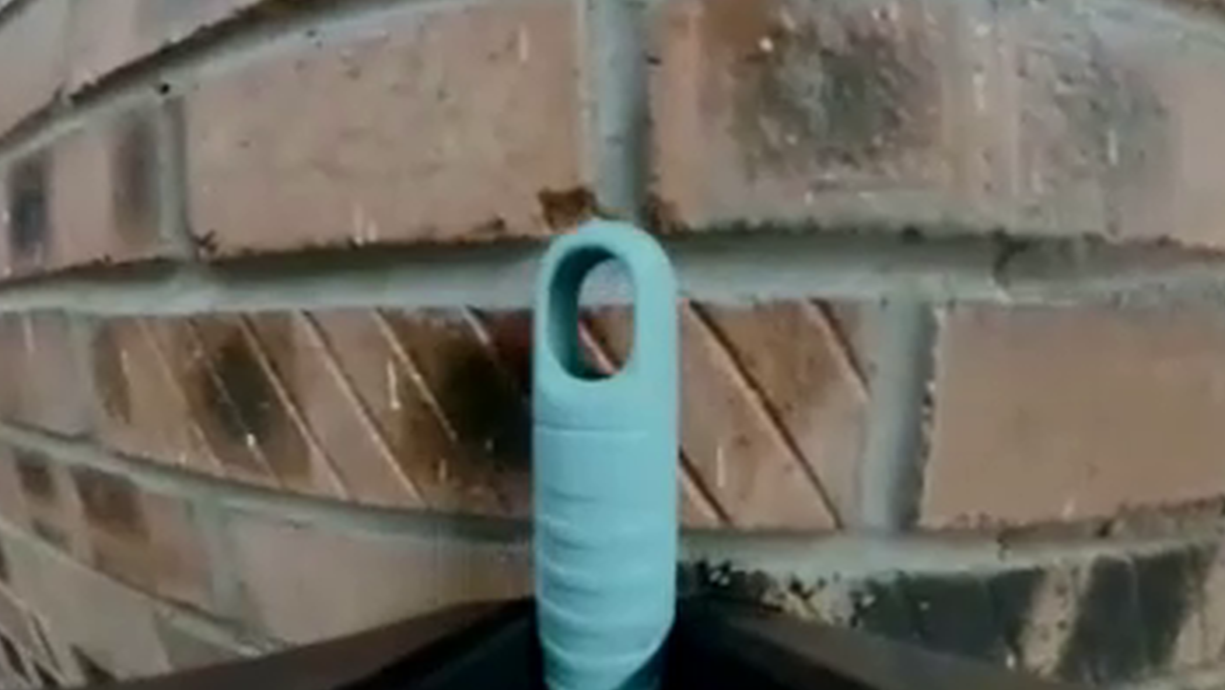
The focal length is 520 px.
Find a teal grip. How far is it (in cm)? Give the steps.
Location: (600, 425)
Opposite edges: (537, 513), (677, 513)
Size in the image = 677 - 537 = 140 px
Physical size ~ 2.4 cm
Depth = focal length * physical size / size in the image = 520 * 2.4 / 140 = 8.9 cm
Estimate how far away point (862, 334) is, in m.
0.099
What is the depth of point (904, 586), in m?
0.107
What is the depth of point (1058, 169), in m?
0.080
